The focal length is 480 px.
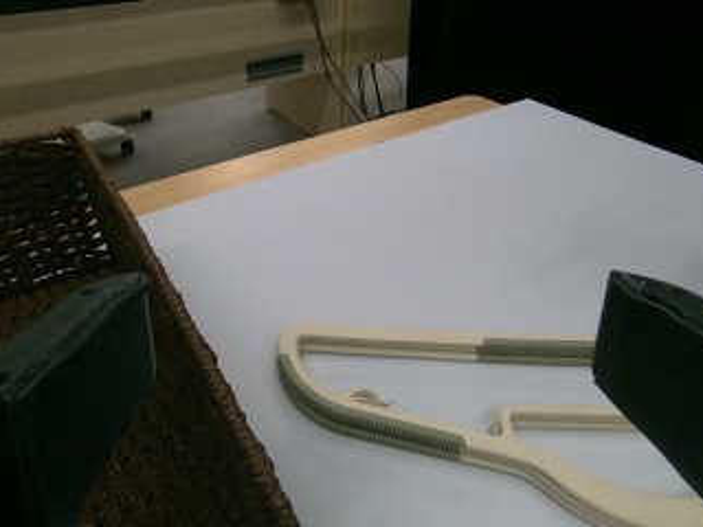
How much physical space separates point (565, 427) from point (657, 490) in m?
0.05

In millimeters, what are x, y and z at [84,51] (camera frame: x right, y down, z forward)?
(-716, -568, 1228)

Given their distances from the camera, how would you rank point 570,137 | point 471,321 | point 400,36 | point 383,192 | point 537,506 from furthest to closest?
point 400,36
point 570,137
point 383,192
point 471,321
point 537,506

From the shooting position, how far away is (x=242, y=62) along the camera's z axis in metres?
1.51

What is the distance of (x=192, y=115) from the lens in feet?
7.05

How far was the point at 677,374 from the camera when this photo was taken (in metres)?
0.08

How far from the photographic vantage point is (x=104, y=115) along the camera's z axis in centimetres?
134.5

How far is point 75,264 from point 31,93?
3.740ft

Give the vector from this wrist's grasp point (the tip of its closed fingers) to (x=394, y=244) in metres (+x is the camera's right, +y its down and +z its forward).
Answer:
(0.034, -0.024, 0.313)

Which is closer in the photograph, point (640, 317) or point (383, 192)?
point (640, 317)

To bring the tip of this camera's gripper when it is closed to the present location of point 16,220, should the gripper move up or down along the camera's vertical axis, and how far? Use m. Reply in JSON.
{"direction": "up", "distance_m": 0.038}

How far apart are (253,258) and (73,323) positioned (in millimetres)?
335

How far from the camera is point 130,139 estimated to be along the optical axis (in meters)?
1.83

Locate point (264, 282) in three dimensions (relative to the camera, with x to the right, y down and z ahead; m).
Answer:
(-0.070, 0.015, 0.380)

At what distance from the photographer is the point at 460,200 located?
489mm

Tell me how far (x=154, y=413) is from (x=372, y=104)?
75.06 inches

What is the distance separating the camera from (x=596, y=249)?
0.43 meters

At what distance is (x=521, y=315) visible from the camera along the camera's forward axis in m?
0.36

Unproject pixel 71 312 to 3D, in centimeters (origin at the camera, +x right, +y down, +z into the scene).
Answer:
(-4.6, 0.8, 7.5)

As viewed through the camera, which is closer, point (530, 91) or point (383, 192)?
point (383, 192)

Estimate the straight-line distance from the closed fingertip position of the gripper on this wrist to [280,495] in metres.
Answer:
0.06

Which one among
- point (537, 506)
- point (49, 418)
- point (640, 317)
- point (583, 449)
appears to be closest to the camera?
point (49, 418)

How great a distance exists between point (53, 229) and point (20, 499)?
34.4cm

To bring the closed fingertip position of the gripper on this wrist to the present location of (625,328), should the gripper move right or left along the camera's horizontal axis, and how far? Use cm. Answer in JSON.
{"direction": "right", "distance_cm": 4.6}

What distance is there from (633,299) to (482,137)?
1.856 feet

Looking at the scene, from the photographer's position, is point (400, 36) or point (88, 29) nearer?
point (88, 29)

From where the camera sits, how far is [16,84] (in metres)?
1.17
